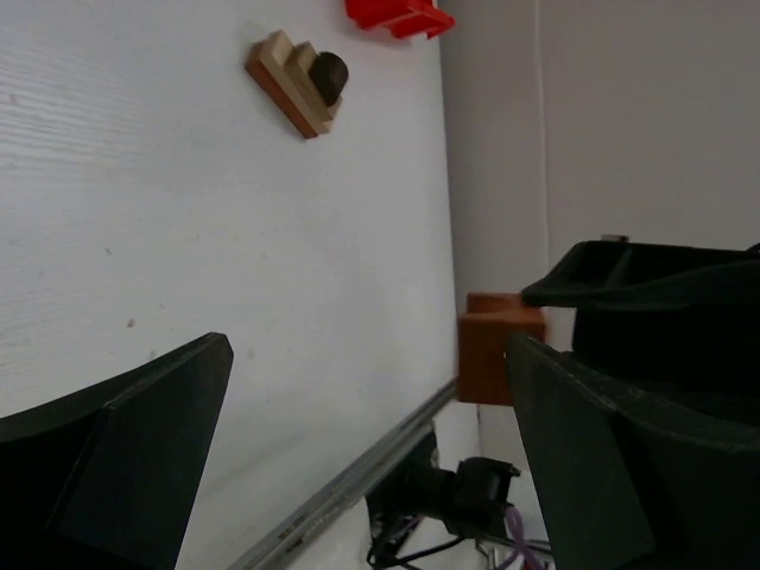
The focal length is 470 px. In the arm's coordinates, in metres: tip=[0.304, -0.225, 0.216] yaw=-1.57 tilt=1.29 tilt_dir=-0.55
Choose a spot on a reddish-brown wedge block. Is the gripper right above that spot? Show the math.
Reddish-brown wedge block: pixel (494, 315)
Spot straight below the gripper: (44, 337)
Gap right in the picture ≈ 0.031 m
Gap up in the picture ≈ 0.009 m
Picture right, in the arm's axes = (cos(yaw), sin(yaw)) = (cos(-1.57), sin(-1.57)) = (0.001, -1.000)
Picture up, in the arm's axes = (-sin(yaw), cos(yaw)) = (1.000, 0.001)
Move = gap right × picture right + gap up × picture up = 0.031 × (0.001, -1.000) + 0.009 × (1.000, 0.001) = (0.009, -0.031) m
Target = tip + move = (0.304, -0.225) + (0.009, -0.031) = (0.313, -0.256) m
Distance to move = √(0.009² + (-0.031)²) = 0.032 m
Lined up (within 0.02 m)? 0.032 ≥ 0.02, so no
